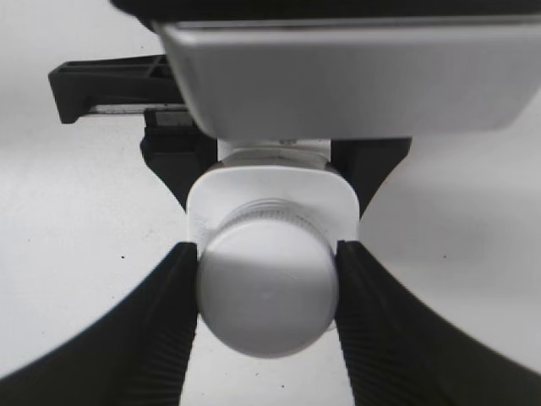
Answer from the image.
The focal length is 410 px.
**Does the cap surpass 2 cm in width? Reply YES or NO.**
YES.

**Give the depth of the cap relative to the camera. Roughly is fine. Answer in a sentence.**
The depth is 10 cm.

**Determine the distance from the cap seen at x=267, y=297 to the bottle seen at x=270, y=190. Roughly is fine. Tell me briefly.**
Close to 4 cm.

**Tell me how far into the scene the bottle sits, measured from the camera. Roughly is fine. Tell me briefly.**
Roughly 13 cm.

